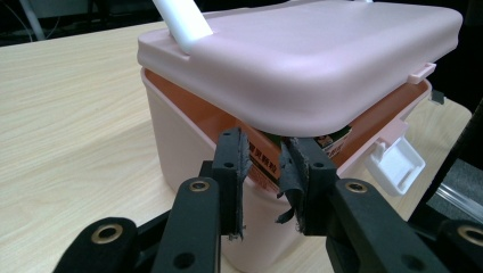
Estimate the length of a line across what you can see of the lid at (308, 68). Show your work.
Actual size ≈ 19.0 cm
Opposite edges: (148, 68), (420, 68)
Size in the image = 420 - 148 = 272 px
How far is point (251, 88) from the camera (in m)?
0.10
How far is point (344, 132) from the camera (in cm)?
23.0
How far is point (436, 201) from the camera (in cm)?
115.2
